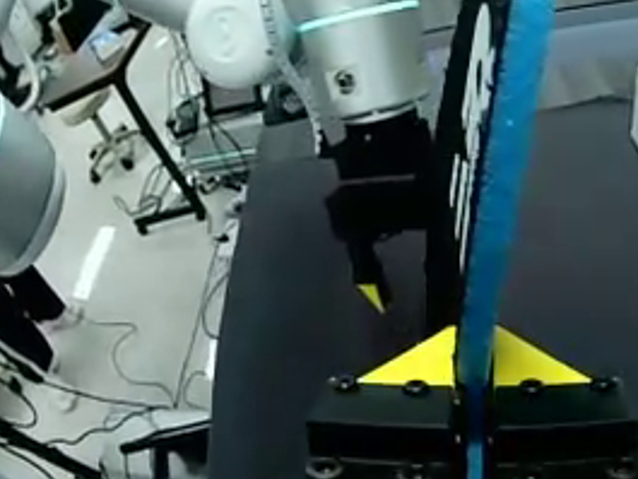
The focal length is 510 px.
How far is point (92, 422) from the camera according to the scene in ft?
5.569

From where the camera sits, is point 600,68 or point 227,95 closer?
point 600,68

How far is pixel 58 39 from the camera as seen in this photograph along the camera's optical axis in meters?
4.594

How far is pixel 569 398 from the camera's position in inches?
3.16

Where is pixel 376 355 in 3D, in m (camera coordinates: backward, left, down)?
(-0.633, -0.067, 0.147)

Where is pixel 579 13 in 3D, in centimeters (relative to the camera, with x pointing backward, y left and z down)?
(-97.8, -59.2, -52.8)

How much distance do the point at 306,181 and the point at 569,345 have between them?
0.519 m

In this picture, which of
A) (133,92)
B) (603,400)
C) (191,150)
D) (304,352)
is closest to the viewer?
(603,400)

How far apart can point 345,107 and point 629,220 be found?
1.540 ft

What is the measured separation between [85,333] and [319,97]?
77.77 inches

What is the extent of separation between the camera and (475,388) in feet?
0.308

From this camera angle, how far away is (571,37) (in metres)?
1.028

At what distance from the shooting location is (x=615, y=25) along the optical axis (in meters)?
0.982

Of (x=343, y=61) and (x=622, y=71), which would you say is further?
(x=622, y=71)

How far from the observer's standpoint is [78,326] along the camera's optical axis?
203.5 cm

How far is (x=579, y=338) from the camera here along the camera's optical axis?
1.767 feet

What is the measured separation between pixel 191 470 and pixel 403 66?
106.8 cm

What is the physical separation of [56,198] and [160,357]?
1.539 meters

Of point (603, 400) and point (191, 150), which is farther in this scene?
point (191, 150)

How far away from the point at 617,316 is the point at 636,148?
308mm

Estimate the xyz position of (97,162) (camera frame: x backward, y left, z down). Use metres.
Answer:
(-2.683, 1.289, -0.365)

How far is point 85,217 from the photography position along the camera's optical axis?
2519 millimetres

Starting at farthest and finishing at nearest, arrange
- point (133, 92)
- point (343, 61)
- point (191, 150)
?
point (133, 92)
point (191, 150)
point (343, 61)
